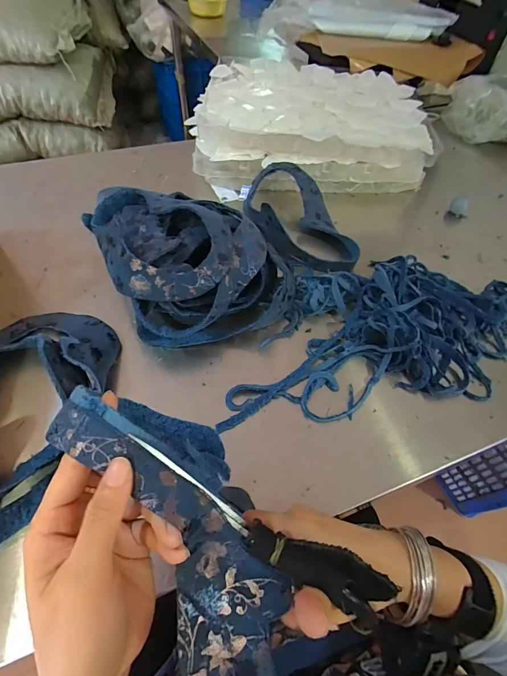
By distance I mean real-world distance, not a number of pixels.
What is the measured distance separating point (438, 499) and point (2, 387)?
1.33 meters

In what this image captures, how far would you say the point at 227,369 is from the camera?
0.43m

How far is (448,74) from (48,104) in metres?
1.99

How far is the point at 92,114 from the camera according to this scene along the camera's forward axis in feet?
6.33

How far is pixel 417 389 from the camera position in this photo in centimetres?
42.3

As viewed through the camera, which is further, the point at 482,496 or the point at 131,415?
the point at 482,496

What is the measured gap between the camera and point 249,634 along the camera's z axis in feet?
0.64

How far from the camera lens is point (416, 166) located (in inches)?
26.11

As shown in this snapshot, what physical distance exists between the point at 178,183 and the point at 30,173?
0.972 ft

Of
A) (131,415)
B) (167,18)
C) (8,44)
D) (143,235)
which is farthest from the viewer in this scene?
(167,18)

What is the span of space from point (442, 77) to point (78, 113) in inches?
72.92

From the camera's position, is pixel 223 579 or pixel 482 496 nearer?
pixel 223 579

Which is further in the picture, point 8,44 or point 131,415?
point 8,44

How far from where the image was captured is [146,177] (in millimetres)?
694

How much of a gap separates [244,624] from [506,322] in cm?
52.6

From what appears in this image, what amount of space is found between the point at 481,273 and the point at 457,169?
465 mm

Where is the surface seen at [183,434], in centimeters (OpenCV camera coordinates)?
(-5.4, 7.4, 25.5)

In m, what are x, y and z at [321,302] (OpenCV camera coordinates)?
(0.098, -0.051, 0.479)

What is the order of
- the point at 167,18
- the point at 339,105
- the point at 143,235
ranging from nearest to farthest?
1. the point at 143,235
2. the point at 339,105
3. the point at 167,18

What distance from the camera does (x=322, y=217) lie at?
2.024ft

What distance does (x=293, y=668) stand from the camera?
34.8 centimetres

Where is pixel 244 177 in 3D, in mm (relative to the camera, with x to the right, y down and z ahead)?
(-19, -322, 668)

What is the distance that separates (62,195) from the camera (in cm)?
64.6
